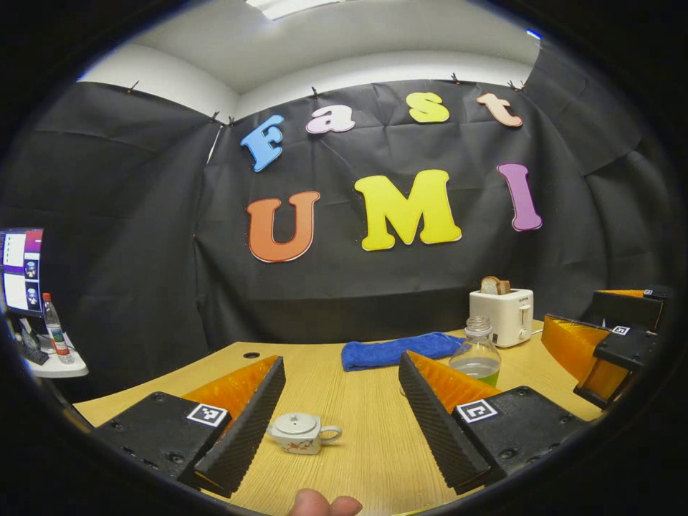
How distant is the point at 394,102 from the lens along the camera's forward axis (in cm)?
81.9

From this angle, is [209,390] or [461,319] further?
[461,319]

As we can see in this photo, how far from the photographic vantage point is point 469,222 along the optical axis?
2.212 feet

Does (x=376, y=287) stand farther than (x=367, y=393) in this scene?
Yes

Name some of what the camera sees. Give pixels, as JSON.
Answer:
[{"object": "light wooden table", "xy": [368, 459]}]

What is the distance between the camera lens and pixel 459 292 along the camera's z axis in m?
0.657

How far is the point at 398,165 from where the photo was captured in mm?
763

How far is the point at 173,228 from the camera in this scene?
0.762 m

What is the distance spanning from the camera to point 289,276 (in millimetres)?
779

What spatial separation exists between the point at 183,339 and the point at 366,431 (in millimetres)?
812

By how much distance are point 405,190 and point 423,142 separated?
0.267 m

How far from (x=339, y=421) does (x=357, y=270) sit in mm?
527

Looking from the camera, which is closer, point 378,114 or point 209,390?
point 209,390

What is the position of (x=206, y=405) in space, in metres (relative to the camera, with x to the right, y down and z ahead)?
(-0.057, 0.069, 0.062)

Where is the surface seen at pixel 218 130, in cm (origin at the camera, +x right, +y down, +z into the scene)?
(-75.2, -89.0, 102.9)

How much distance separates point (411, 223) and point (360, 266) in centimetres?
23.1

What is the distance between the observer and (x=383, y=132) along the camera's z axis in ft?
2.633

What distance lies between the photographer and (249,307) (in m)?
0.788
